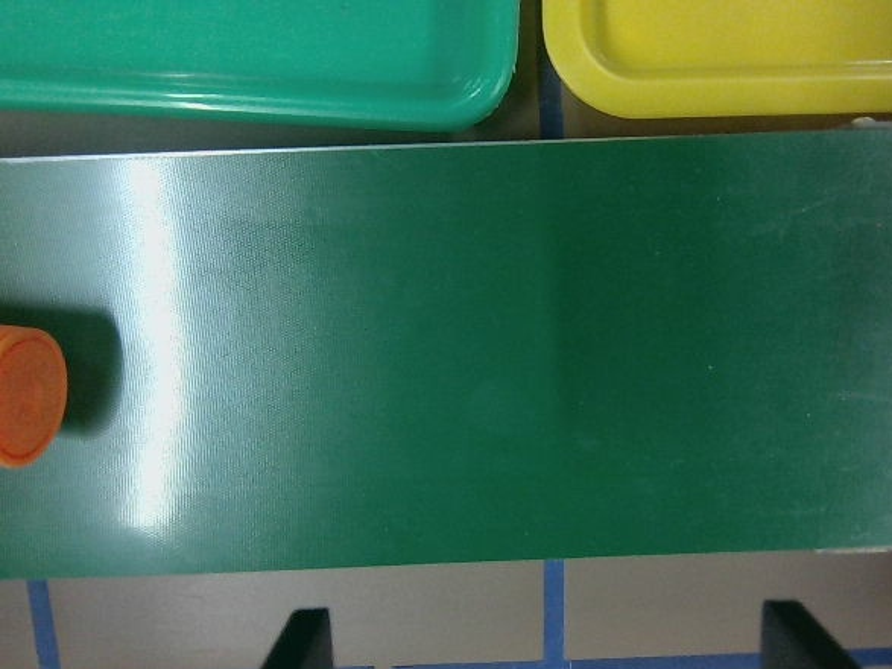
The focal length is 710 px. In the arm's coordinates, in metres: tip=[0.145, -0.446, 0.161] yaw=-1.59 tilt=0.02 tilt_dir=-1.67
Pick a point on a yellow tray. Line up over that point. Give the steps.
Yellow tray: pixel (643, 60)
Where the gripper would land: (518, 493)
Gap right in the picture ≈ 0.058 m
Gap up in the picture ≈ 0.168 m
Picture right, in the arm's axes = (cos(yaw), sin(yaw)) = (cos(-1.59), sin(-1.59)) = (-0.019, -1.000)
Picture up, in the arm's axes = (-sin(yaw), cos(yaw)) = (1.000, -0.019)
Move = gap right × picture right + gap up × picture up = 0.058 × (-0.019, -1.000) + 0.168 × (1.000, -0.019) = (0.167, -0.061) m
New position = tip + move = (0.145, -0.446) + (0.167, -0.061) = (0.312, -0.507) m
Distance to move = √(0.167² + (-0.061)²) = 0.178 m
Lined up to begin with (within 0.02 m)? 0.178 ≥ 0.02, so no
